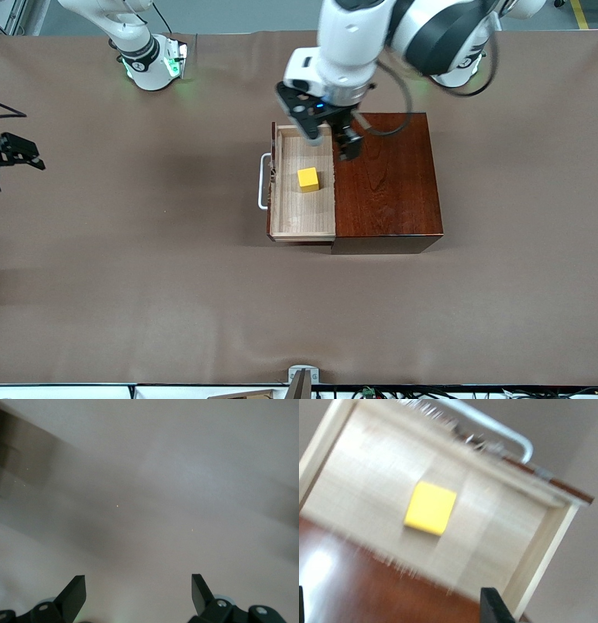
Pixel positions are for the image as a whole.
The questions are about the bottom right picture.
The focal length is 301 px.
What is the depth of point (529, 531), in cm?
40.6
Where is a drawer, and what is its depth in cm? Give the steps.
Location: (369, 472)
Edges: (318, 425), (556, 549)
Apparent size = sqrt((556 - 318)^2 + (549 - 425)^2) = 268 px
Physical size ≈ 32.3 cm
Distance from the camera = focal length * physical size / apparent size = 301 * 32.3 / 268 = 36.3 cm
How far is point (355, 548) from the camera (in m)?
0.319
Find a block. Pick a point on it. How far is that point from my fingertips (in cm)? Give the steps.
Where the fingertips would meet: at (391, 603), depth ≈ 16.4 cm
Block: at (430, 508), depth ≈ 36.4 cm
Forward = object depth - fingertip depth = 36.4 - 16.4 = 20.0 cm
Right of the fingertips ≈ 3.4 cm
Down from the fingertips ≈ -4.0 cm
Total distance = sqrt(forward^2 + right^2 + down^2) = sqrt(20.0^2 + 3.4^2 + (-4.0)^2) = 20.7 cm
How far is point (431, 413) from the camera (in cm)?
34.6
